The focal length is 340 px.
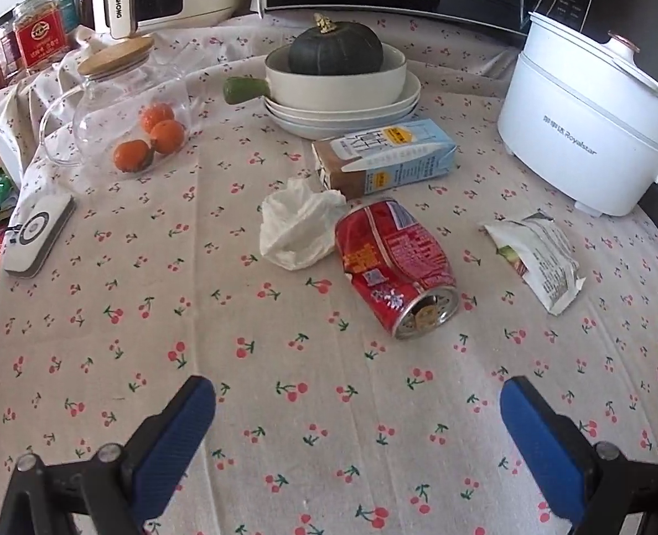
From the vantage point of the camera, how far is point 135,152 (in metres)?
0.287

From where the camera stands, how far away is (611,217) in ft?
0.986

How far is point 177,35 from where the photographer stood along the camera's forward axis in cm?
33.5

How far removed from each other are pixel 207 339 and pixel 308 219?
0.330 feet

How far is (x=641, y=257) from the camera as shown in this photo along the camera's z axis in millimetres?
262

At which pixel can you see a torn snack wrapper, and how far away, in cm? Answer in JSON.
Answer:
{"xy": [537, 254], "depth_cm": 22.6}

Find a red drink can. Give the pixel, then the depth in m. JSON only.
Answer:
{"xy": [399, 267], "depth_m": 0.205}

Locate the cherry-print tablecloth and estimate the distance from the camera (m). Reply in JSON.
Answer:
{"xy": [315, 434], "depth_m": 0.171}

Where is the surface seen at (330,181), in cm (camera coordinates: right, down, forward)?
(0.1, -6.6, 25.6)

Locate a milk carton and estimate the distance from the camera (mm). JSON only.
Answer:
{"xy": [384, 159], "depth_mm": 260}

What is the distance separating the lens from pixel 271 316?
8.45 inches

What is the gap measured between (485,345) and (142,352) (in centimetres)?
22.3

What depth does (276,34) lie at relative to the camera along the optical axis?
351mm

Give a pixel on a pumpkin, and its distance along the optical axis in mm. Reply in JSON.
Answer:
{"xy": [335, 49], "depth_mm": 279}

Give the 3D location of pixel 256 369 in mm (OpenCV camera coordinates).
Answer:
(-44, 60, 193)

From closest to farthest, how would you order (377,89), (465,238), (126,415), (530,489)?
(530,489)
(126,415)
(465,238)
(377,89)

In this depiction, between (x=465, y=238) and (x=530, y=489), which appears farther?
(x=465, y=238)

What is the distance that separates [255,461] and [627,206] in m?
0.439

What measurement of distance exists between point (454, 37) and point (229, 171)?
1.189ft

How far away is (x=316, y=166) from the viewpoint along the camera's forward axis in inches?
11.98

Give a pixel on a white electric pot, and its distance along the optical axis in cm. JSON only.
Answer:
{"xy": [586, 140], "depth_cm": 24.2}

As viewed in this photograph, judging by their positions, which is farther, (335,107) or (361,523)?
(335,107)

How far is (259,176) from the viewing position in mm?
297
